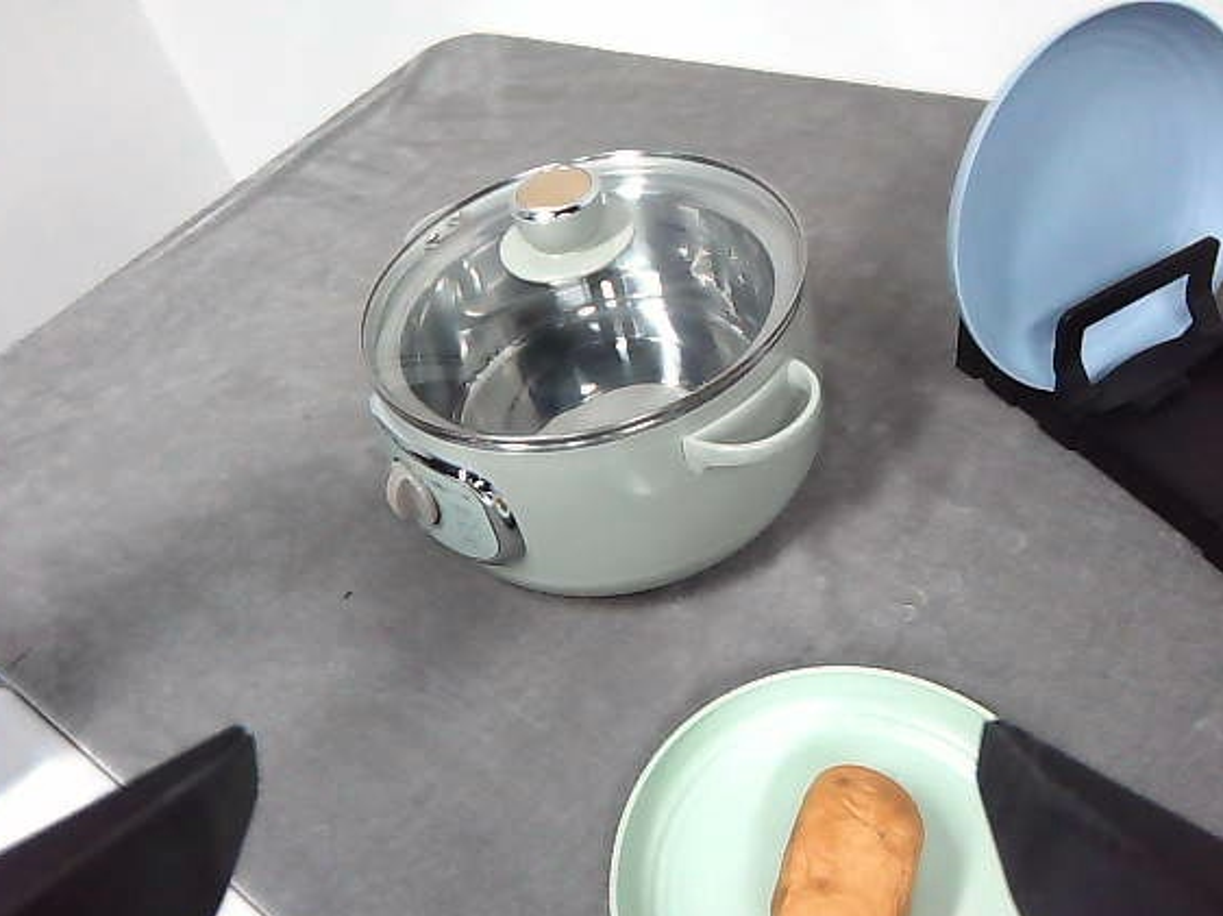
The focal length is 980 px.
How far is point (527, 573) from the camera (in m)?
0.519
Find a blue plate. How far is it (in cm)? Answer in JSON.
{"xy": [1113, 153], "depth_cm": 53.3}
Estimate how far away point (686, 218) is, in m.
0.569
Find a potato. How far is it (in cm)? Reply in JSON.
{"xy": [847, 875], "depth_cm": 38.3}
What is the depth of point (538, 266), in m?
0.485
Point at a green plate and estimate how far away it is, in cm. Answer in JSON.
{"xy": [717, 799], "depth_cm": 45.6}
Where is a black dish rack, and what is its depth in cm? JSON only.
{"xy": [1191, 423], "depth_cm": 54.2}
